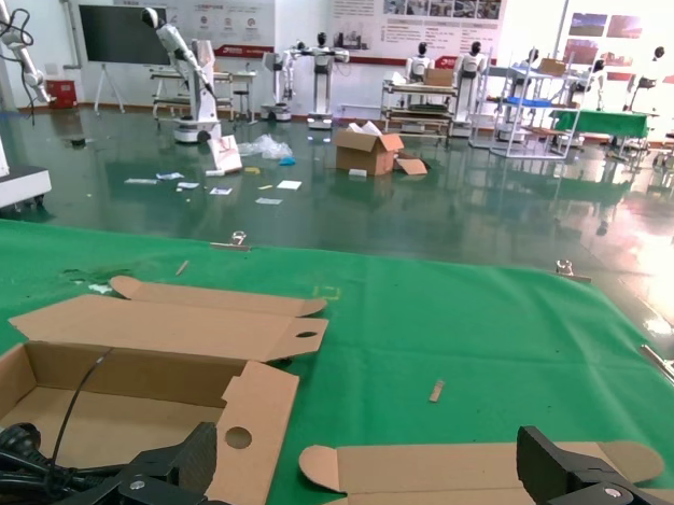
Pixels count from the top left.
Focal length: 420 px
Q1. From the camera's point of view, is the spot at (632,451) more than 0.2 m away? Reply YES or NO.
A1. YES.

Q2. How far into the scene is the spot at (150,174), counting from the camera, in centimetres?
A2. 375.4 cm.

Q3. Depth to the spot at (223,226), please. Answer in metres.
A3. 2.852 m.

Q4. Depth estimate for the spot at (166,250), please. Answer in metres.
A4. 0.739 m.

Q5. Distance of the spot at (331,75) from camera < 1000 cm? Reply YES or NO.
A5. YES.

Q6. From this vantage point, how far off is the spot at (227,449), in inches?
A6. 12.0 in.

